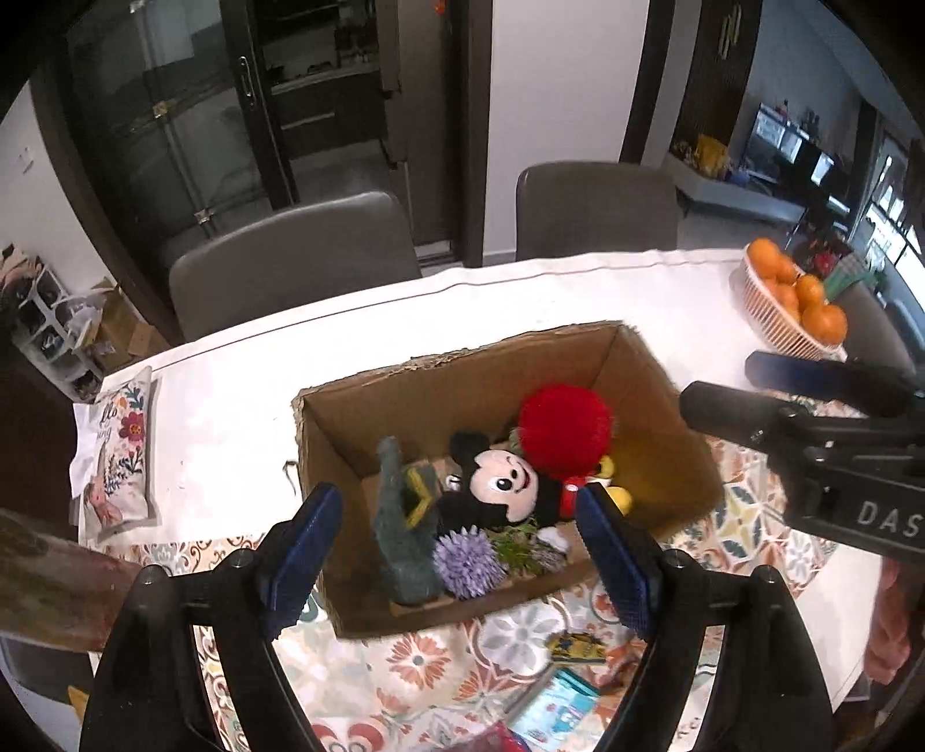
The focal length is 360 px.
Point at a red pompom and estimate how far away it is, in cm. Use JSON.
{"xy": [566, 424], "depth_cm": 25.7}
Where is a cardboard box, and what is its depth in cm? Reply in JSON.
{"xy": [419, 400], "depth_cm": 24.1}
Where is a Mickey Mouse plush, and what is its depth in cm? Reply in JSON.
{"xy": [499, 491], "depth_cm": 25.6}
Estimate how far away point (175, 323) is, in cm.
125.6
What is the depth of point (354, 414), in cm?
23.2
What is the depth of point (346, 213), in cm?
40.4
